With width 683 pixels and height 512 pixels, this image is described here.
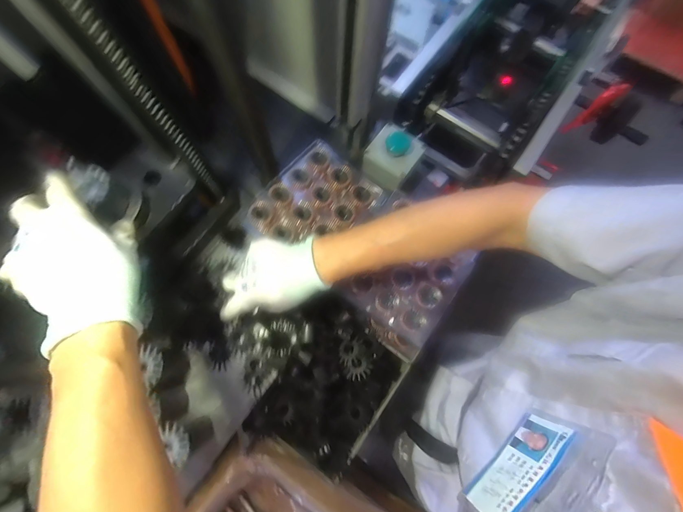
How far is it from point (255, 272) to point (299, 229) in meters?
0.13

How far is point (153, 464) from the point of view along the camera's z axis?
19.4 centimetres

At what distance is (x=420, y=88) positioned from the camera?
1.843 ft

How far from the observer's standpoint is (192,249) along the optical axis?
19.38 inches

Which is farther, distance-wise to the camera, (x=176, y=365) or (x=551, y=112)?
(x=551, y=112)

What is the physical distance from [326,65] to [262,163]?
18.9 centimetres

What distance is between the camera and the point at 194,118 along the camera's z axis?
0.50m

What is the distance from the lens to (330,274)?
35.1 centimetres

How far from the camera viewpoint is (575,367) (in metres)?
0.25

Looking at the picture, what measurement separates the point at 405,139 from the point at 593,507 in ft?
1.52

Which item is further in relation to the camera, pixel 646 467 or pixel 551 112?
pixel 551 112

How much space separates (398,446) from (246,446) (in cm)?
31.7

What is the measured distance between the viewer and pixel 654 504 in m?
0.16

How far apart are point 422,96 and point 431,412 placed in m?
0.54

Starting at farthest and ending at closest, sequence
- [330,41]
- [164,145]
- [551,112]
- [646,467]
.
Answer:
[551,112] → [330,41] → [164,145] → [646,467]

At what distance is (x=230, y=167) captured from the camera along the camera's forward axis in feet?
1.83

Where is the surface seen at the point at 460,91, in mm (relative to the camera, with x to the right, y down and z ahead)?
(292, -406, 772)

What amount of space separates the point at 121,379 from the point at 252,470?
30.2 centimetres

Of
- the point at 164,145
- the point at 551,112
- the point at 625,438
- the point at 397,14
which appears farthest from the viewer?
the point at 397,14

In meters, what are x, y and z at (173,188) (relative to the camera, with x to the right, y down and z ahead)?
(-0.225, -0.091, 0.421)

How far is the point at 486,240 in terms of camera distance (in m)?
0.33

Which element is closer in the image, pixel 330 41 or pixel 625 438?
pixel 625 438

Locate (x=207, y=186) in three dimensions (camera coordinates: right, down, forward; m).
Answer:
(-0.194, -0.102, 0.457)
